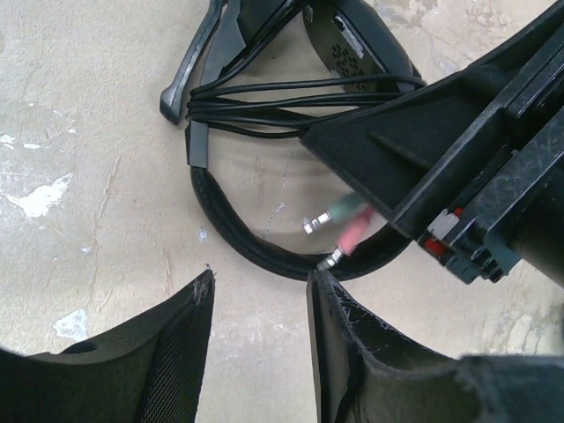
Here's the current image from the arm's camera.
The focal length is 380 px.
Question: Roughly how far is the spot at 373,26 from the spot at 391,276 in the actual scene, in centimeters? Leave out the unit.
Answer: 17.7

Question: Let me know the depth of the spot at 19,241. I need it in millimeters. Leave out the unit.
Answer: 196

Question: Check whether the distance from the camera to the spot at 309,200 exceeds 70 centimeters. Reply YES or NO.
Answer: NO

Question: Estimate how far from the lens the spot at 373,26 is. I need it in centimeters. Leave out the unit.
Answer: 20.7

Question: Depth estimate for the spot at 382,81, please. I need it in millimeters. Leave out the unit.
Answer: 205

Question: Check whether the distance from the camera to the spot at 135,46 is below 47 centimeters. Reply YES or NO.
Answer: YES

